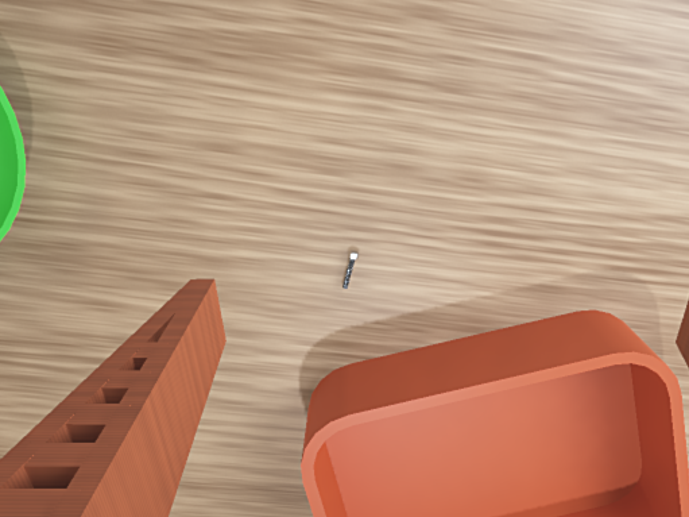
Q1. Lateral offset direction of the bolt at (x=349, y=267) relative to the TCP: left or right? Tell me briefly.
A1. Looks like left.

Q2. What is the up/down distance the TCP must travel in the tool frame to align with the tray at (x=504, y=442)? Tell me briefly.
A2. Shift 19.9 centimetres down to line up.

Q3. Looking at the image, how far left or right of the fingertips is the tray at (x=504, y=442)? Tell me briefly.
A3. 4.9 centimetres right.

